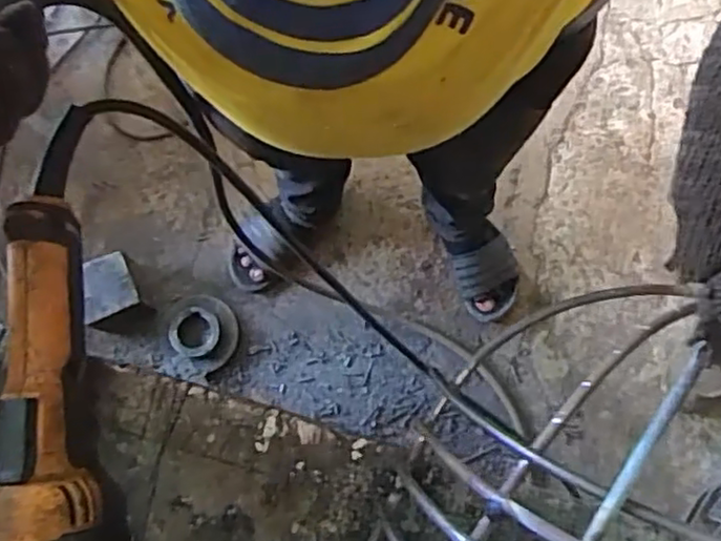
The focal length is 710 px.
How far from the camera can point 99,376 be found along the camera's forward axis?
0.36 meters

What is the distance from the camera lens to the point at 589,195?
1.28 m

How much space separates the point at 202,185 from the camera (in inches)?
51.10

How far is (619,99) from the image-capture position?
1.30m

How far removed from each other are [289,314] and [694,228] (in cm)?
106.4

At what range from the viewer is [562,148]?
4.247ft

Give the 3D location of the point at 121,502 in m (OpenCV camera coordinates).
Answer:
(-0.118, 0.115, 0.348)

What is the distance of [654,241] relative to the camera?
49.29 inches

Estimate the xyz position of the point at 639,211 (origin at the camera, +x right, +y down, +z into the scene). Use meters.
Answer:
(0.499, -0.104, 1.273)

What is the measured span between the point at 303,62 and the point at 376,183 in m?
0.99

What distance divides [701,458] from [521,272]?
0.43 m

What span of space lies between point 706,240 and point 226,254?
111.2 centimetres

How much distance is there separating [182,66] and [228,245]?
91.8 cm

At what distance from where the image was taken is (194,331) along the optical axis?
1.19 m

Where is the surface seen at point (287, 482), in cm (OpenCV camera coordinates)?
(-3.6, 10.5, 34.7)

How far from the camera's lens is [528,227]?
1271 mm

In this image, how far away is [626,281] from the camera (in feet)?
4.11

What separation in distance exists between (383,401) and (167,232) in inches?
19.21
